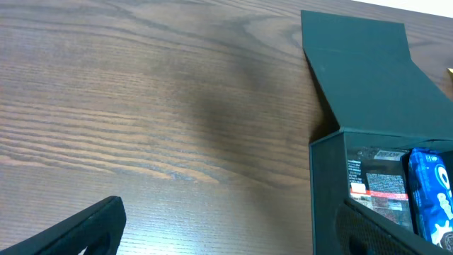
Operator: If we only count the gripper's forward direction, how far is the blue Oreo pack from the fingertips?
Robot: 174 millimetres
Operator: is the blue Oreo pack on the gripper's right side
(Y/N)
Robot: Y
